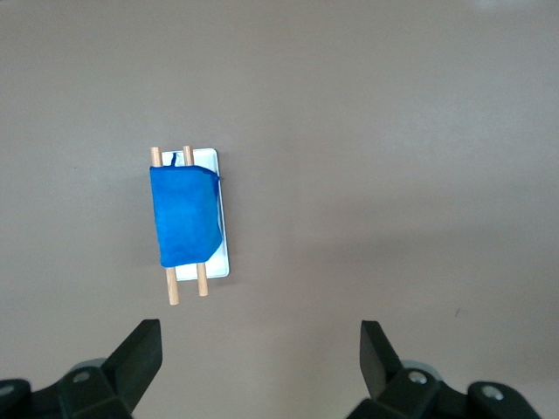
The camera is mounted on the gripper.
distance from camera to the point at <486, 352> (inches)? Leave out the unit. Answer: 27.1
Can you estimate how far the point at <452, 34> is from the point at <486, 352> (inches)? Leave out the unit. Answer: 24.8
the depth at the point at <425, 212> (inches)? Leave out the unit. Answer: 25.7
